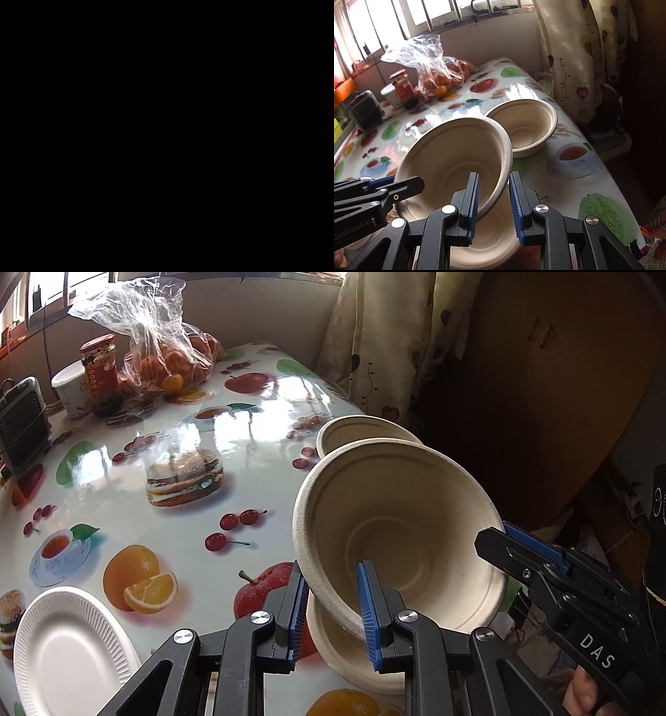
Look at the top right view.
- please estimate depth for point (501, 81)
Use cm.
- about 50 centimeters
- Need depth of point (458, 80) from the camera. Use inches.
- about 21 inches
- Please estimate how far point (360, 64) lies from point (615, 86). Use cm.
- about 140 centimeters
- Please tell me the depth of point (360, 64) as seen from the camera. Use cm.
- about 62 centimeters
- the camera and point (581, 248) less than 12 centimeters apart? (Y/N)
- Y
